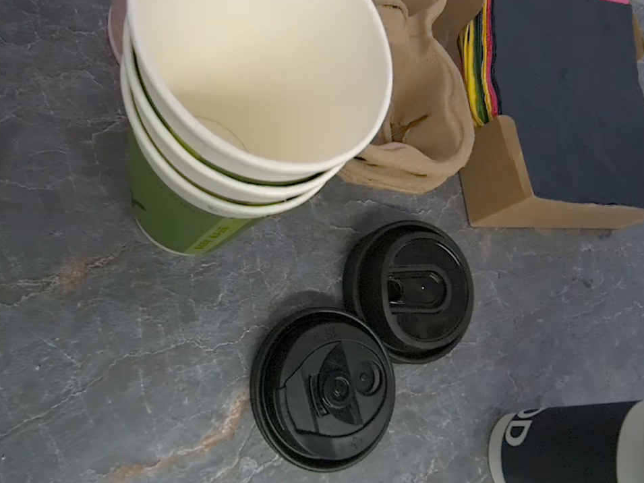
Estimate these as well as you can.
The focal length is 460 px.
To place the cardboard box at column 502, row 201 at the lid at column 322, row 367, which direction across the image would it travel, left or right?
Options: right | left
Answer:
left
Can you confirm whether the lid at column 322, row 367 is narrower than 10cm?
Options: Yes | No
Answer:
Yes
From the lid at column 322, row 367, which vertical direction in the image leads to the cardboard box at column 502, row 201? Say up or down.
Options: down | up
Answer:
up
